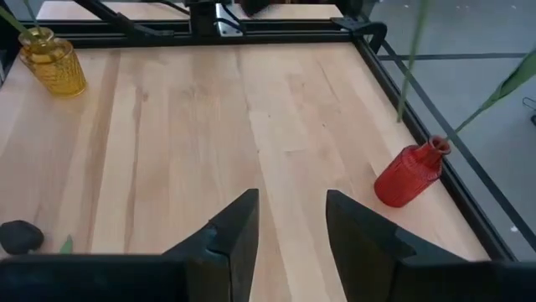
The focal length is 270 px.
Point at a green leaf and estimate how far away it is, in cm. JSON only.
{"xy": [65, 247], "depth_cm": 33.3}
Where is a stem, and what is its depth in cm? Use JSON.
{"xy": [403, 97], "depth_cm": 53.5}
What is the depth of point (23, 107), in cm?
45.0
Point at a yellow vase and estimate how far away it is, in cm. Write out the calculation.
Pixel: (47, 55)
Endpoints: (37, 76), (71, 45)
Apparent span = √((71 − 37)² + (76 − 45)²) = 46 px
Actual span ≈ 7.4 cm
Depth = focal length × actual span / apparent span = 270 × 7.4 / 46 = 43.4 cm
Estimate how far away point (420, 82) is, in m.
2.039
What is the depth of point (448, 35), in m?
2.525
